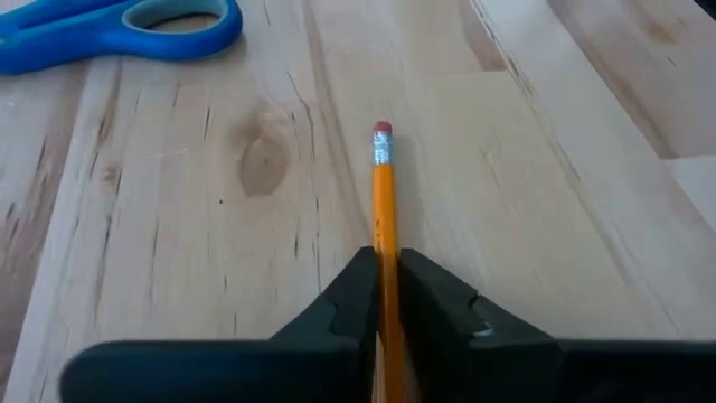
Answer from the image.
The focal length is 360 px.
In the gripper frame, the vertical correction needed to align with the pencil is 29 millimetres up.
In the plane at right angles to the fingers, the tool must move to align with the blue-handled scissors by 109 millimetres to the left and 68 millimetres up.
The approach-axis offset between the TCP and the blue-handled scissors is 31 millimetres.
